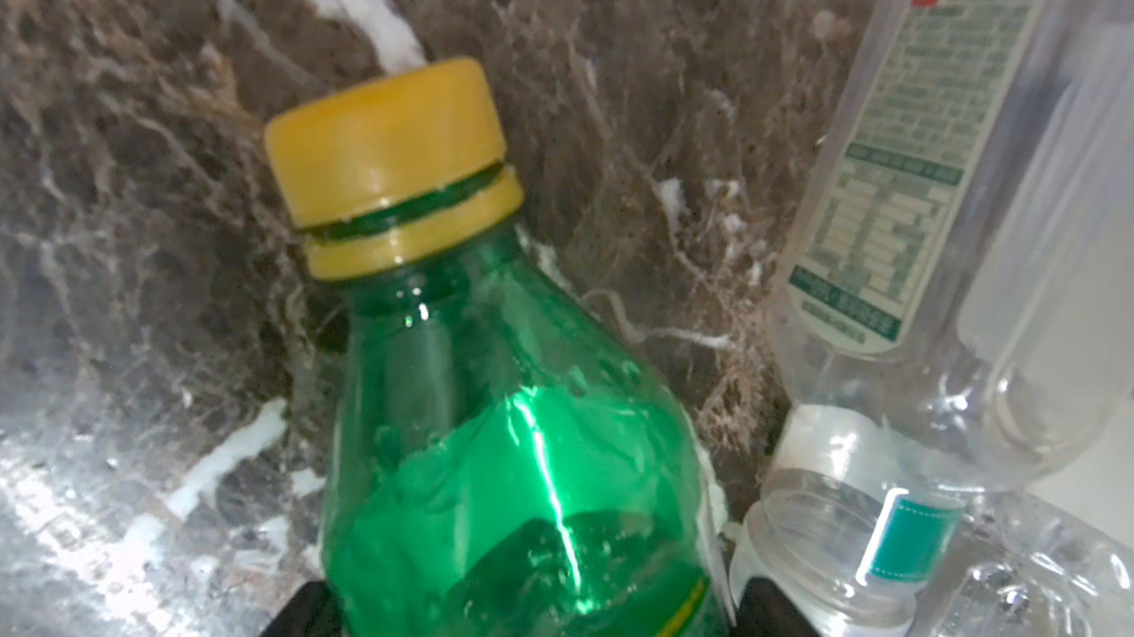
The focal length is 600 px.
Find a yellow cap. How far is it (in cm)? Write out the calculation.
Pixel: (376, 146)
Edges: (287, 208), (501, 132)
Apparent span = sqrt((501 - 287)^2 + (208 - 132)^2) = 227 px
Physical span: about 3.0 cm
Distance from the camera = focal length * physical span / apparent span = 600 * 3.0 / 227 = 7.9 cm
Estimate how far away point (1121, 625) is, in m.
0.14
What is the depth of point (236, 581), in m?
0.11
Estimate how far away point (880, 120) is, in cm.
12.1
